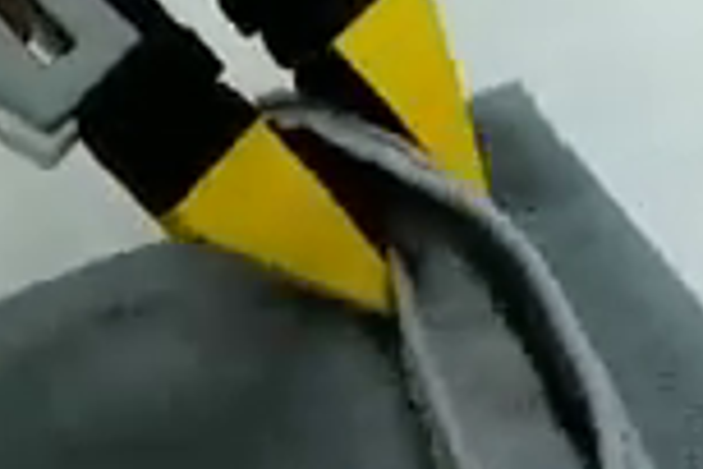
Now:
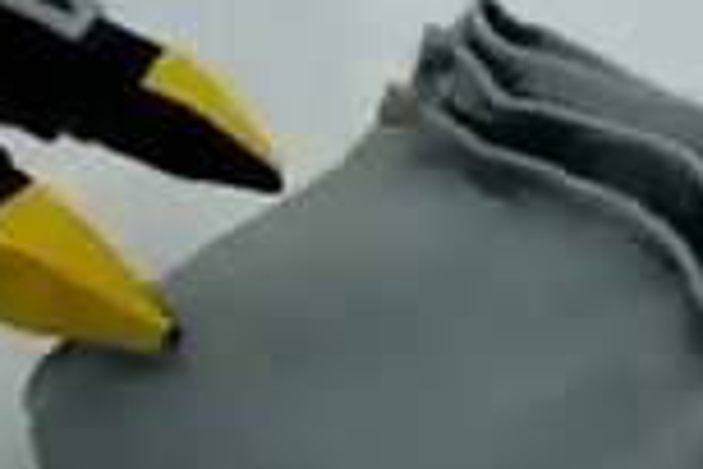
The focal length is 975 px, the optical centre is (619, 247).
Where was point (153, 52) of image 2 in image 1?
moved
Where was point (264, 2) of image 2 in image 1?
out of view
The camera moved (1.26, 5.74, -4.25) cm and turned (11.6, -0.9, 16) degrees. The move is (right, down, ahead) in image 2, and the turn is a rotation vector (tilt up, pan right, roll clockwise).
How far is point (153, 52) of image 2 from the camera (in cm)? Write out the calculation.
Match in image 1: it moved, so can't triangulate
Estimated depth ≈ 23.7 cm
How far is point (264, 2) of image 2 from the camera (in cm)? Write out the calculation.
Match in image 1: out of view, so can't triangulate
Estimated depth ≈ 40.1 cm
